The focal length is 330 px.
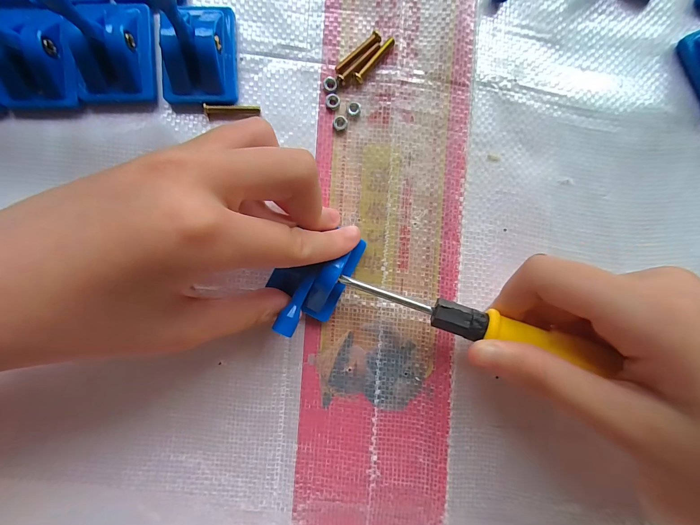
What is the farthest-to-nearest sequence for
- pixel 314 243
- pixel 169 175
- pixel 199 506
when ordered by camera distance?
1. pixel 199 506
2. pixel 314 243
3. pixel 169 175

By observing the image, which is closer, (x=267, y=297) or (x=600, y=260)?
(x=267, y=297)

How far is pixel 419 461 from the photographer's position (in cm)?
16.0

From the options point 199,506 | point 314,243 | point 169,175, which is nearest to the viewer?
point 169,175

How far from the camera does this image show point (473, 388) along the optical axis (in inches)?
6.45

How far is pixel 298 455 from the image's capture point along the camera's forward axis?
16.0 cm

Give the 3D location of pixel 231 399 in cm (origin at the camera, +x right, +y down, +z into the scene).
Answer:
(-5.8, 6.6, 15.9)

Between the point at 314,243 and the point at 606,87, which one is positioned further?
the point at 606,87

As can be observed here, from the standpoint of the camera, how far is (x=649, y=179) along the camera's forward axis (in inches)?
6.64

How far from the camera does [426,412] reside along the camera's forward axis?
0.161m

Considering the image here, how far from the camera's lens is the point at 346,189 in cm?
16.3

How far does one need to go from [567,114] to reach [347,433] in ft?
0.637

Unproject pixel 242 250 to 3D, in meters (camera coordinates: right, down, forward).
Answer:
(-0.035, -0.004, 0.106)

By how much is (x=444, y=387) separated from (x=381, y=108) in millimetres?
142

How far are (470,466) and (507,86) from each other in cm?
19.0

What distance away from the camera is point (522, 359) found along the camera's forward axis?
12.0 cm

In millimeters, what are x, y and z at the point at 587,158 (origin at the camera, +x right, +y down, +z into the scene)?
(121, -53, 167)

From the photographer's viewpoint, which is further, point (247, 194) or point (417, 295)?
point (417, 295)

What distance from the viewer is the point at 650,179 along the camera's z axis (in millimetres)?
169

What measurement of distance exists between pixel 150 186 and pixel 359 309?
10.3 cm

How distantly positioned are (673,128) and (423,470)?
21.3 centimetres

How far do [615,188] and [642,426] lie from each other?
121 mm

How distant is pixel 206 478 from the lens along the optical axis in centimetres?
15.8
